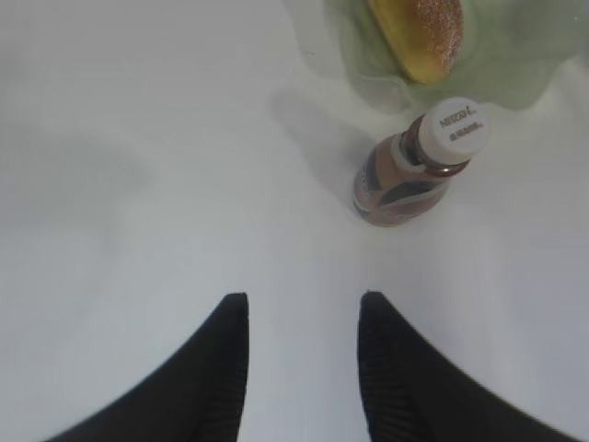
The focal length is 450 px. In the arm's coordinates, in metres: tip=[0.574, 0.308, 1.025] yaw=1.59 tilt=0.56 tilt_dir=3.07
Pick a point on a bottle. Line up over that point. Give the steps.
Bottle: pixel (403, 179)
Spot straight below the gripper: (280, 305)
Error right in the image ≈ 0.070 m
Error up in the image ≈ 0.079 m
Image right, in the arm's axes = (cos(yaw), sin(yaw)) = (cos(1.59), sin(1.59)) = (-0.019, 1.000)
Image up, in the arm's axes = (-sin(yaw), cos(yaw)) = (-1.000, -0.019)
Move = error right × image right + error up × image up = 0.070 × (-0.019, 1.000) + 0.079 × (-1.000, -0.019) = (-0.080, 0.068) m
Target = tip + move = (0.574, 0.308) + (-0.080, 0.068) = (0.494, 0.376) m
Length of the move = √((-0.080)² + 0.068²) = 0.105 m
Already lined up (within 0.02 m)? 0.105 ≥ 0.02, so no
